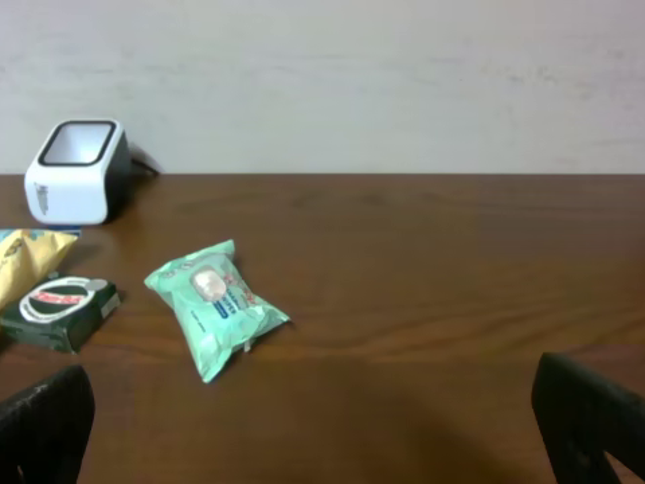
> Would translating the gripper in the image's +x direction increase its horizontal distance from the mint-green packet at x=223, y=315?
Yes
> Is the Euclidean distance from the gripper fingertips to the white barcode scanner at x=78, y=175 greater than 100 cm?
No
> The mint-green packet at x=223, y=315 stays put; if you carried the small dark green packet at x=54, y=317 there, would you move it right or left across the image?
Right
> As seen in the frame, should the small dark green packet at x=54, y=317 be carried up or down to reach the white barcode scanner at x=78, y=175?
Up
